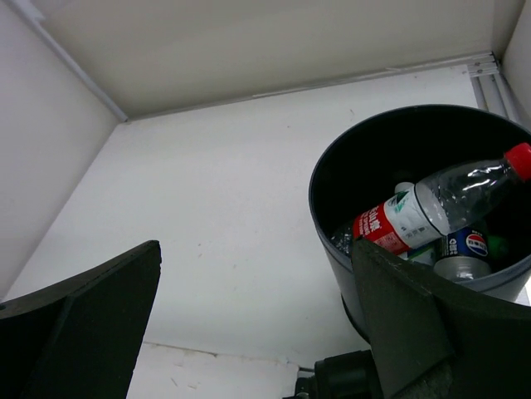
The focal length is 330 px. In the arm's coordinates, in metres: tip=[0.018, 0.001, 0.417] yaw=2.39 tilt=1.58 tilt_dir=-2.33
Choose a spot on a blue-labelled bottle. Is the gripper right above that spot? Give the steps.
Blue-labelled bottle: at (470, 249)
Where the gripper would land: below the image
Offset right in the image ≈ 0.154 m
Offset up in the image ≈ 0.107 m
Image right, in the arm's axes = (cos(yaw), sin(yaw)) = (cos(2.39), sin(2.39)) = (-0.731, 0.683)
Image up, in the arm's axes = (-sin(yaw), cos(yaw)) = (-0.683, -0.731)
Move = offset right · image right + offset up · image up = 0.154 · (-0.731, 0.683) + 0.107 · (-0.683, -0.731) = (-0.186, 0.027) m
New position = tip + move = (0.018, 0.001) + (-0.186, 0.027) = (-0.168, 0.028) m
Distance to move = √((-0.186)² + 0.027²) = 0.188 m
Lined up (within 0.02 m)? 0.188 ≥ 0.02, so no
